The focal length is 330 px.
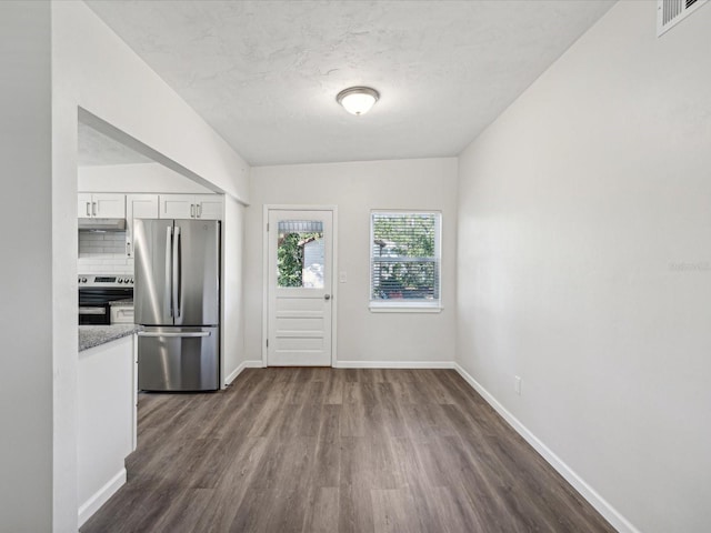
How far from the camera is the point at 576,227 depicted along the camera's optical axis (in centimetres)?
199

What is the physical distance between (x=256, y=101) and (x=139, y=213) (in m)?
1.96

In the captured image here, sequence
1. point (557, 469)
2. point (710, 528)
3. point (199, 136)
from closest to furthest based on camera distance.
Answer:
point (710, 528) → point (557, 469) → point (199, 136)

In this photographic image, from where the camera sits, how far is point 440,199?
4.22 meters

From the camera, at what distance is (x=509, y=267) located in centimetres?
282

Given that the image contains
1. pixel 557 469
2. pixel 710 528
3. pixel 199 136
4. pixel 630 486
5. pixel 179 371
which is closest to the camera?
pixel 710 528

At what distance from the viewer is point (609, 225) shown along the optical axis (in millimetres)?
1734

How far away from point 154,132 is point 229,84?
61 cm

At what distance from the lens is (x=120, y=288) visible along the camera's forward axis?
352 cm

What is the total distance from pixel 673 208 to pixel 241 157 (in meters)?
3.76

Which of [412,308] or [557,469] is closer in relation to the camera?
[557,469]

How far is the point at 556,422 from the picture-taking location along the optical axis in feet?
7.07

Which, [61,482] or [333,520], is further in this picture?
[333,520]

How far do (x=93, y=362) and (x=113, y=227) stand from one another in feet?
7.67

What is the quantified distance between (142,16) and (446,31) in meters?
1.58

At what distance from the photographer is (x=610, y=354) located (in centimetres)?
172

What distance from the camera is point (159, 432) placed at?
2598 millimetres

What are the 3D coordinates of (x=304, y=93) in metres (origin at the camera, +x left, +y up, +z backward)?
(0.38, 1.30, -2.49)

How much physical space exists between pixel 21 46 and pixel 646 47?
272cm

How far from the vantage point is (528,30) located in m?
1.89

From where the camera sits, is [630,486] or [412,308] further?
[412,308]

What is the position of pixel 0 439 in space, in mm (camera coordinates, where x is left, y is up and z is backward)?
(1473, -717, -1377)

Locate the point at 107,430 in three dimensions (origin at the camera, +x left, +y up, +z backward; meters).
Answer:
(1.39, -0.91, -1.85)
